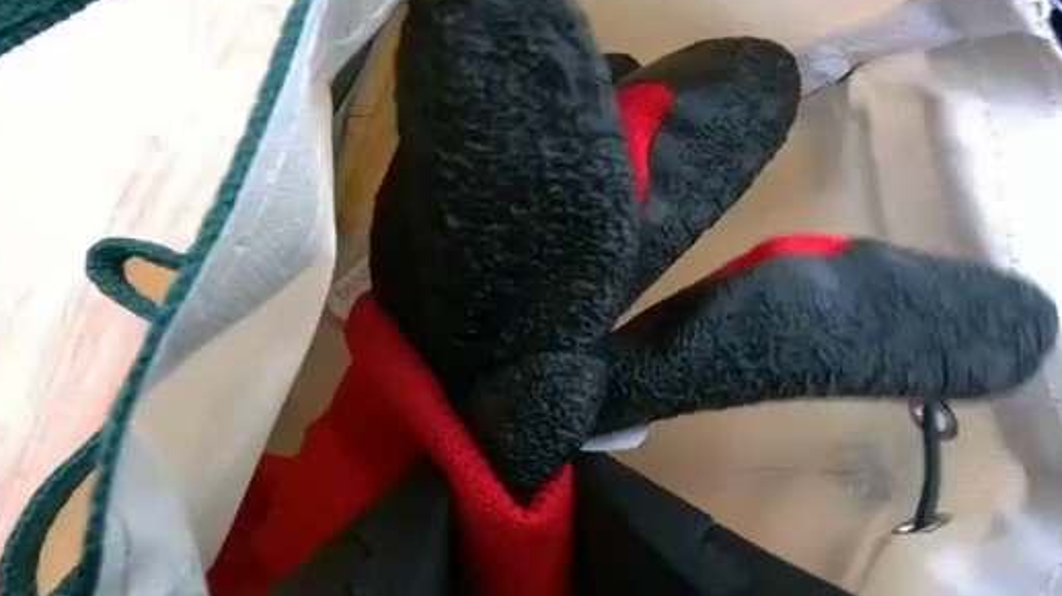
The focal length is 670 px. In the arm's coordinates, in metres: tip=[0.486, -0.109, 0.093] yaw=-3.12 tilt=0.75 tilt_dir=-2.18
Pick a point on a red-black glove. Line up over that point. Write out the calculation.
Red-black glove: pixel (598, 280)
Going straight down, the gripper lands at: (497, 463)
Error right in the picture: about -0.006 m (as if seen from straight overhead; perspective puts the point's pixel right of the landing spot)
Error up in the picture: about 0.020 m
Picture right, in the arm's axes = (cos(yaw), sin(yaw)) = (cos(-3.12), sin(-3.12)) = (-1.000, -0.022)
Picture up, in the arm's axes = (-sin(yaw), cos(yaw)) = (0.022, -1.000)
Move = error right * picture right + error up * picture up = -0.006 * (-1.000, -0.022) + 0.020 * (0.022, -1.000) = (0.006, -0.020) m
Target = tip + move = (0.486, -0.109) + (0.006, -0.020) = (0.492, -0.129) m
Length of the move = sqrt(0.006^2 + (-0.020)^2) = 0.021 m
Lined up to begin with (within 0.02 m)? 0.021 >= 0.02, so no
